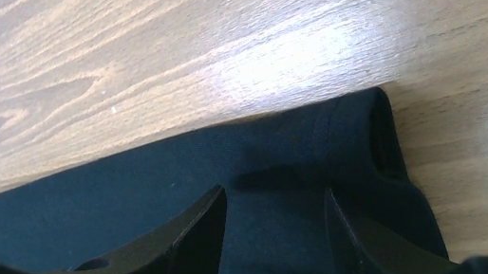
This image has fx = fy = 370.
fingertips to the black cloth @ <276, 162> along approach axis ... 1.6 cm.
